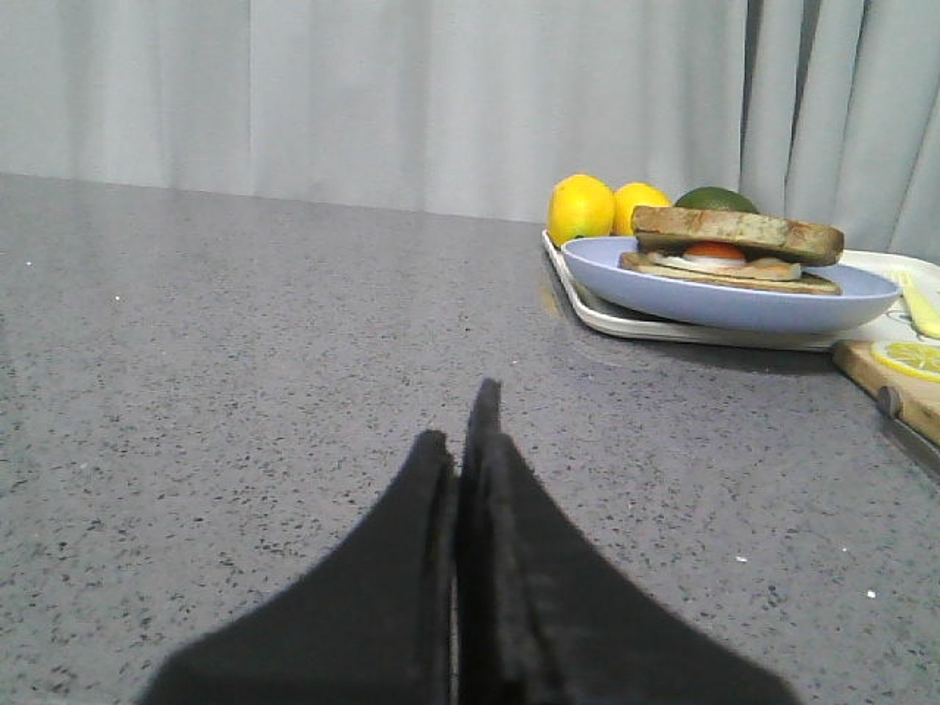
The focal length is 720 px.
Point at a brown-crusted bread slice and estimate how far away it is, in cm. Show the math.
Position in the image: (664, 228)
Opposite edges: (634, 226), (843, 244)
Size in the image = √((843 - 634)² + (244 - 226)²) = 210 px
Real size ≈ 13.6 cm
Distance = focal length × real size / size in the image = 720 × 13.6 / 210 = 46.6 cm
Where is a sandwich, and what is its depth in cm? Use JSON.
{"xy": [726, 248], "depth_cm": 50.0}
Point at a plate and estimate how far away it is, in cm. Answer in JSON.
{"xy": [693, 301], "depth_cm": 42.5}
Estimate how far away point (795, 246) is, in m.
0.478
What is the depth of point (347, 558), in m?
0.079
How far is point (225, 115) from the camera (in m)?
0.747
